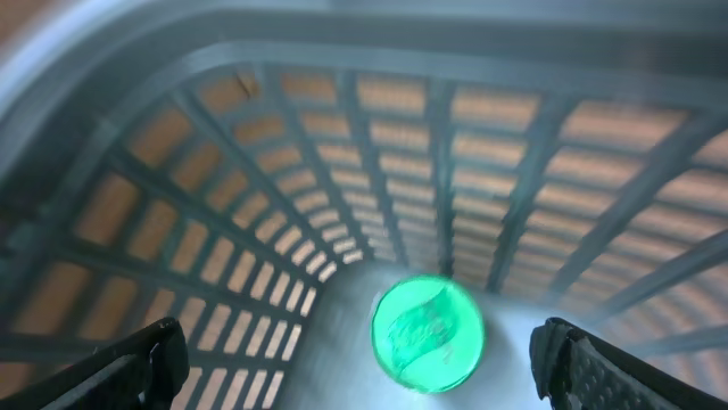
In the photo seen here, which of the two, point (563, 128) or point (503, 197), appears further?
point (503, 197)

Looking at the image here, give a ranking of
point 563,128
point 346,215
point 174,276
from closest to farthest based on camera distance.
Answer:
point 563,128
point 174,276
point 346,215

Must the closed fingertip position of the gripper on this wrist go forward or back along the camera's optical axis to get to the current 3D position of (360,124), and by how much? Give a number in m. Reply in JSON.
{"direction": "forward", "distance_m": 0.055}

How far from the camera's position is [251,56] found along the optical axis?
13.0 centimetres

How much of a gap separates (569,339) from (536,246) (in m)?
0.110

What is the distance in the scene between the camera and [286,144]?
179mm

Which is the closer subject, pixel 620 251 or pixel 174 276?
pixel 620 251

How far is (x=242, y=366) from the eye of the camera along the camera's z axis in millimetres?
240

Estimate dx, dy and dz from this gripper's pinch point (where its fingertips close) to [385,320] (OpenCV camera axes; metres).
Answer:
(0.013, 0.034, 0.123)

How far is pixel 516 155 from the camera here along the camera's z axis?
0.130 meters

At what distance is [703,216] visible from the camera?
0.119 m

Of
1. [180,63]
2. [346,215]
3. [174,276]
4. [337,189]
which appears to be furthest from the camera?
[346,215]

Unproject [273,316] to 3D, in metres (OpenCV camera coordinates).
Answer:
(-0.065, 0.077, 0.259)

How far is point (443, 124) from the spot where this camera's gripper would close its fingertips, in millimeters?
77

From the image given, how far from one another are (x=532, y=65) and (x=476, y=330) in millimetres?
152

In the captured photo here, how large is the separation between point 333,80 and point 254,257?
136 millimetres

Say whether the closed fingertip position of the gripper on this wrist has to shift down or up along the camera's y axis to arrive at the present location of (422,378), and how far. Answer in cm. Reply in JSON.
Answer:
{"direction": "down", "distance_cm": 6.1}

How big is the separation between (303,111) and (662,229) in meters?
0.144

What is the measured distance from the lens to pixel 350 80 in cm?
12.7

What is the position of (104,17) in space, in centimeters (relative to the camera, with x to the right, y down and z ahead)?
(-8.3, -6.0, 11.6)

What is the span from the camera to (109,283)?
0.151 metres

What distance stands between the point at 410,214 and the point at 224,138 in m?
0.106

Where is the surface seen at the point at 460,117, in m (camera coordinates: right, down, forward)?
(0.032, -0.030, 0.124)

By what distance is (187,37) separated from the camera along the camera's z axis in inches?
4.84

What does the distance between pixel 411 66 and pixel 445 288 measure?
0.468 feet

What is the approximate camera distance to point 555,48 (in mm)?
89

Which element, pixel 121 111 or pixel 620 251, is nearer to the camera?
pixel 121 111
